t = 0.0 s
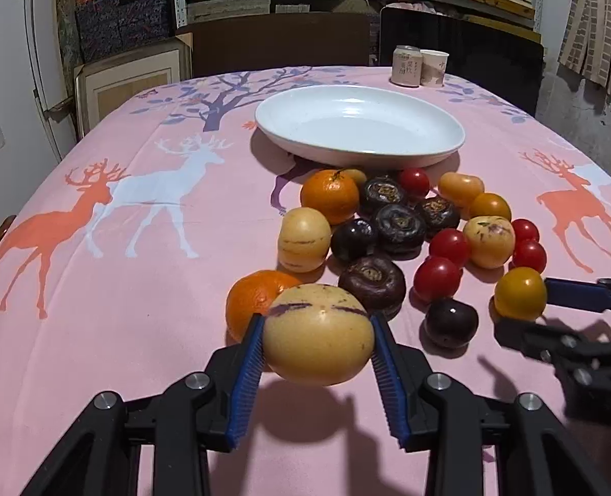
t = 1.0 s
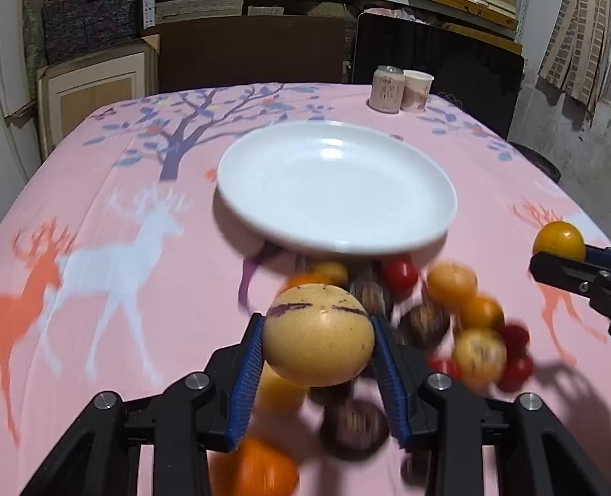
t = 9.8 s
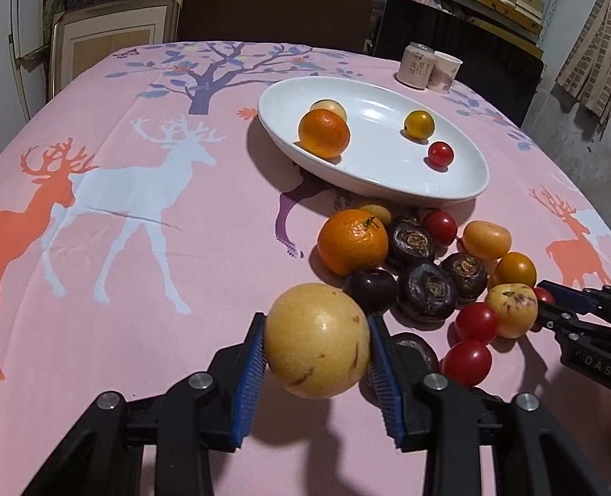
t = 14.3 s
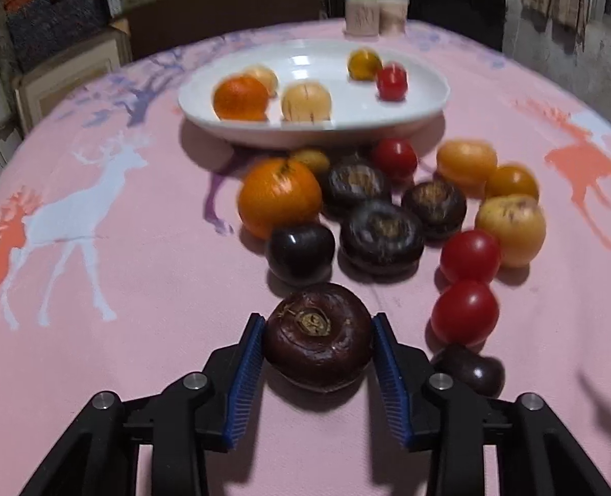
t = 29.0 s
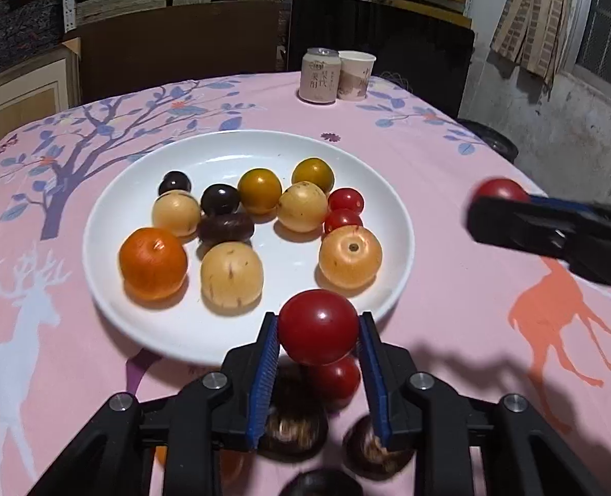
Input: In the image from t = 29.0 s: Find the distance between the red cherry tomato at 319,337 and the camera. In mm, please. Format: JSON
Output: {"result_mm": 107}
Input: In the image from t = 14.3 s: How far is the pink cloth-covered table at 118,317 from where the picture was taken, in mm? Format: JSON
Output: {"result_mm": 145}
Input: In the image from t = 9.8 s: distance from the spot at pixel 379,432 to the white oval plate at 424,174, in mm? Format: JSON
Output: {"result_mm": 251}
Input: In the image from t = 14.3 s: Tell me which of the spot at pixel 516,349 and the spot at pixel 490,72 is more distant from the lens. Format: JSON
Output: {"result": "spot at pixel 490,72"}
